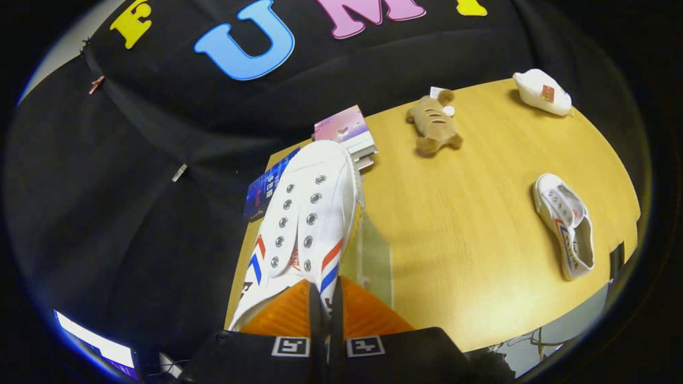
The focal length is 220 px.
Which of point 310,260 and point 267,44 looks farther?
point 267,44

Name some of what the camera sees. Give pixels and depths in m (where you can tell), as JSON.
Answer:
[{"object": "light wooden table", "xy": [472, 257], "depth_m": 0.329}, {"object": "clear plastic panel", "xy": [374, 257]}, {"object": "dark blue flat packet", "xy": [264, 190], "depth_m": 0.657}, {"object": "brown plush toy", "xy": [433, 123], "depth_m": 0.496}]

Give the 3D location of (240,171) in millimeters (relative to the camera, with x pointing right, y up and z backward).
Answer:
(-479, 113, -978)

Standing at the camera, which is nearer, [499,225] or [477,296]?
[477,296]

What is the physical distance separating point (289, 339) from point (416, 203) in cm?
43.4

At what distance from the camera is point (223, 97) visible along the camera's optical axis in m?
0.676

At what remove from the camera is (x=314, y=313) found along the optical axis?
0.097m

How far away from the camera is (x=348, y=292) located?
120mm

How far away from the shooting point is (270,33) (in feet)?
1.641

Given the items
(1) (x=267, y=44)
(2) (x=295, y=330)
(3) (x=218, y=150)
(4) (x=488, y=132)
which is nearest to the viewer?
(2) (x=295, y=330)

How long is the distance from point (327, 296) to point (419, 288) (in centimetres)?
29.0

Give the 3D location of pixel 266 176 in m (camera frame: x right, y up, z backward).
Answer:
(-0.241, 0.057, -0.693)

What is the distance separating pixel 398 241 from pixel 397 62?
0.643 m

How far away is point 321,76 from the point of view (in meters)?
0.654

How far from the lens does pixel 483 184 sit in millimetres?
402

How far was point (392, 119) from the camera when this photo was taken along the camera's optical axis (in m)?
0.696

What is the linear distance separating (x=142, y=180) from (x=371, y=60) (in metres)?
1.007

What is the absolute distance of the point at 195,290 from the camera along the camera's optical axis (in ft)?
2.204
